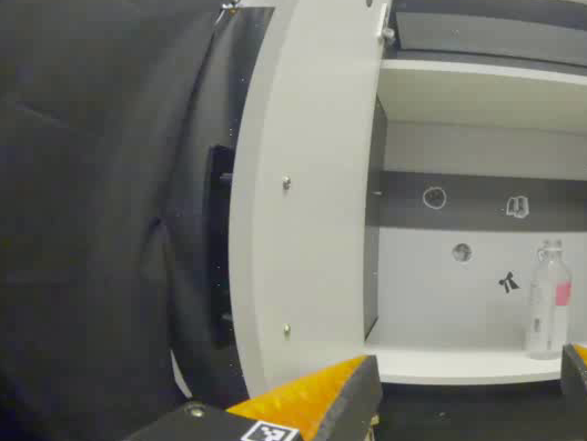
can see the bottle ... Yes
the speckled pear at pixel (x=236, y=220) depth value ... Not in the image
line length point (x=329, y=114) to point (x=160, y=178) ... 35.1 inches
estimated 3D distance, point (x=305, y=103) to point (x=238, y=312) ... 5.7 inches
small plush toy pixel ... Not in view
point (x=540, y=387) or the cabinet at pixel (x=515, y=93) in front ... The cabinet at pixel (x=515, y=93)
